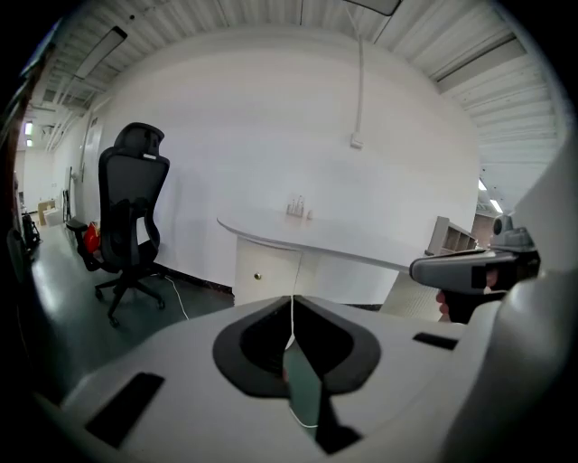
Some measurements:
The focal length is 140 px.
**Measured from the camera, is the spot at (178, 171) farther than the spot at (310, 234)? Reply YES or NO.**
YES

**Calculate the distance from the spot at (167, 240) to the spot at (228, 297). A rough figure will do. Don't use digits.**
Seventy-one centimetres

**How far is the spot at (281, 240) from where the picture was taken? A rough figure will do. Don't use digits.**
Thirty-five centimetres

